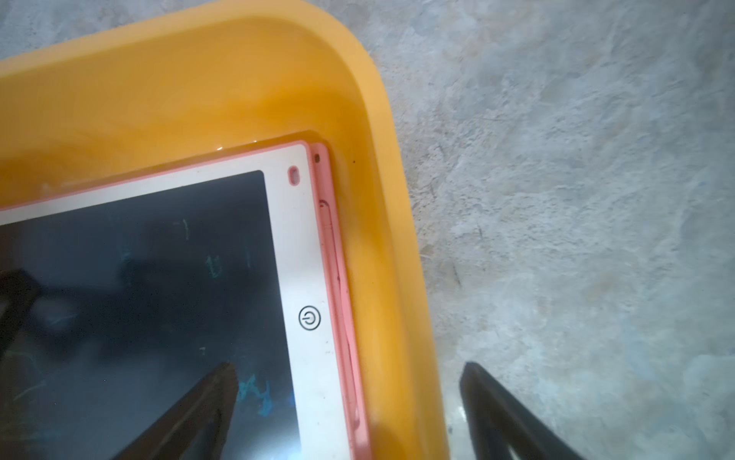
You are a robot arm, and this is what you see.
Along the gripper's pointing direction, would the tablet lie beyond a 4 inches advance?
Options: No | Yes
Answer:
No
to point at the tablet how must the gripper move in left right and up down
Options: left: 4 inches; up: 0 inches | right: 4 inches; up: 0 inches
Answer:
left: 4 inches; up: 0 inches
